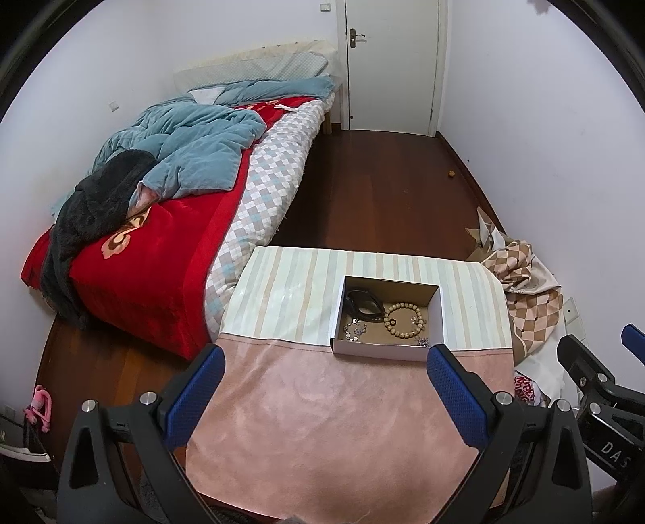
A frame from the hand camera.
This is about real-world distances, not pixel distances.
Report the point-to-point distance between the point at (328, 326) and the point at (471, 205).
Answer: A string stretched from the point at (328, 326) to the point at (471, 205) would measure 140.1 cm.
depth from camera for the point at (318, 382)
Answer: The distance between the lens and the point at (318, 382) is 37.9 cm.
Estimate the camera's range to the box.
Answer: The box has a depth from the camera of 36.0 cm.
